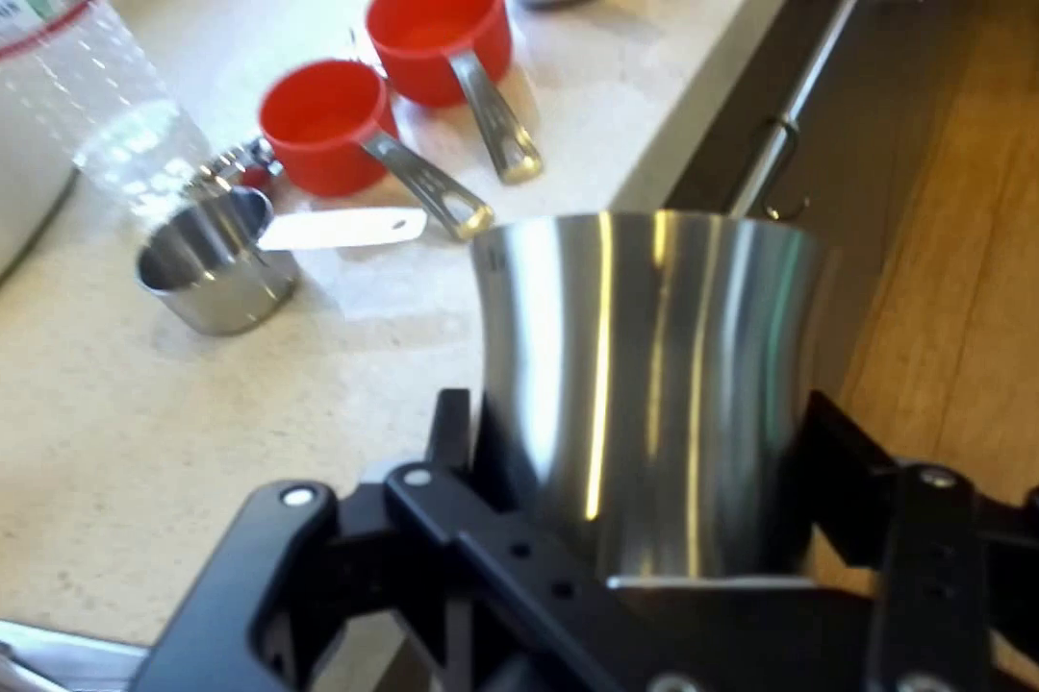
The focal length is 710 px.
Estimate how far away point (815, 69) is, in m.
0.41
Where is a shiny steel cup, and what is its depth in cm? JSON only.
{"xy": [643, 383], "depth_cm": 12.6}
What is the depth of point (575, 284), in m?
0.13
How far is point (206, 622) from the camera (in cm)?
8.6
